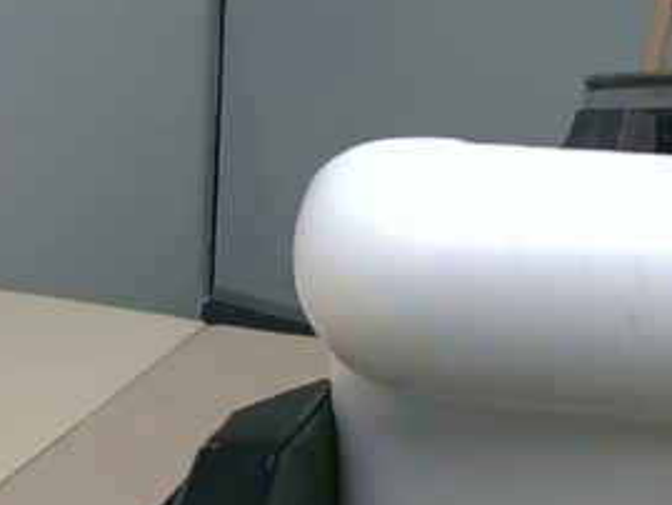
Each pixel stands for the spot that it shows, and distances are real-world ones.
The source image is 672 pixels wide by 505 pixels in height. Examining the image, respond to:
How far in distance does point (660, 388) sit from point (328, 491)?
3.4cm

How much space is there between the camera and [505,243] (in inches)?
3.05

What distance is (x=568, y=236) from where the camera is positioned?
3.02 inches

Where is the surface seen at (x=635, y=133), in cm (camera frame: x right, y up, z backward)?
(4.6, 1.8, -14.8)

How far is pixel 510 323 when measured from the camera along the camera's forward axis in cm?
7.7

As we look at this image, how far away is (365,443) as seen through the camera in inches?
3.62

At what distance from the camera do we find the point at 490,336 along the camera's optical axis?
0.078 meters

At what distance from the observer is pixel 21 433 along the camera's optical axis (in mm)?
576

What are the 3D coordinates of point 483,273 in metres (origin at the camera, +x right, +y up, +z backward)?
(0.012, -0.002, -0.077)

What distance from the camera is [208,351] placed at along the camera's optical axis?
2.334 feet

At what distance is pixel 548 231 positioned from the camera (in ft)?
0.254

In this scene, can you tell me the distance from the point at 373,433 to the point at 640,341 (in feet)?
0.092

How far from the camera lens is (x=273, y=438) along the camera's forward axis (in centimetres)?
8.5

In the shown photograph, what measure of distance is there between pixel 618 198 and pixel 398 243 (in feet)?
0.059

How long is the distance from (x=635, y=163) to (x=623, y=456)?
0.026 metres

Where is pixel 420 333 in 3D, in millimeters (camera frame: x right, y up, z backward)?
(7, -7, -79)

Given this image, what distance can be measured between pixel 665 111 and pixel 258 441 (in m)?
0.099
